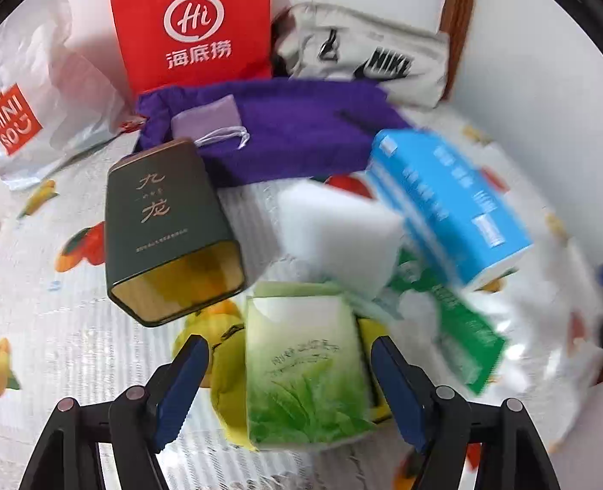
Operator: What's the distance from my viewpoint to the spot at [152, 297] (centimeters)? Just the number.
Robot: 13.7
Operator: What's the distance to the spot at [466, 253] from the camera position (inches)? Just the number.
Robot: 6.4
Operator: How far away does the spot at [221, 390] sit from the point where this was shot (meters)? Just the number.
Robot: 0.117
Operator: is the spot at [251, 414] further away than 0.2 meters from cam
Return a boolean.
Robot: false
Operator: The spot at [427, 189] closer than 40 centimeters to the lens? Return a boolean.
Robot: true
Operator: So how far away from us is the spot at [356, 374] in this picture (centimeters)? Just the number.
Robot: 10.9
